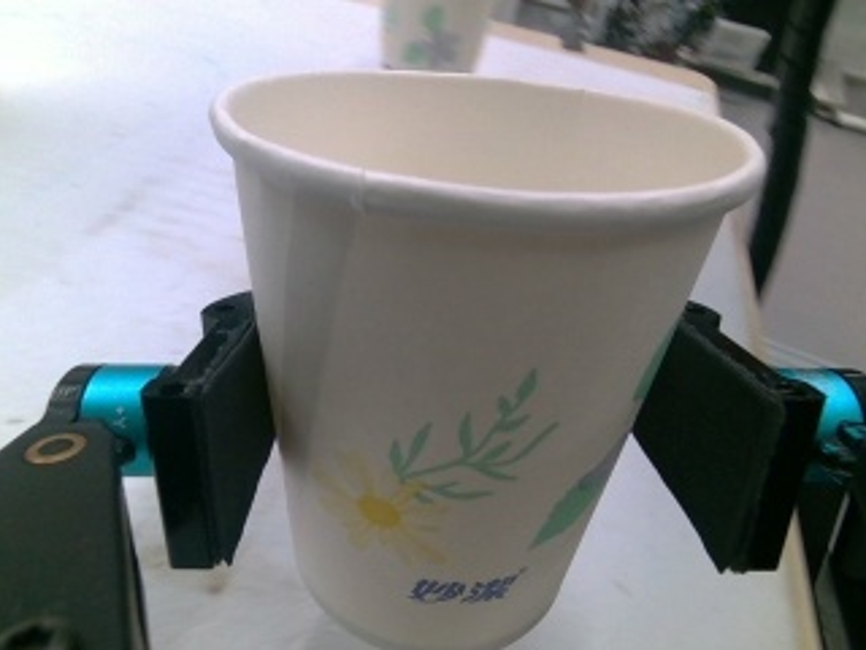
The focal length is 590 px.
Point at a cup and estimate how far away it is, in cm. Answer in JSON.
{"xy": [434, 31], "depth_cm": 31.4}
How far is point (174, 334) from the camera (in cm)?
19.9
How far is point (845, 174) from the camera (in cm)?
201.6
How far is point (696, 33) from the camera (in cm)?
250.4
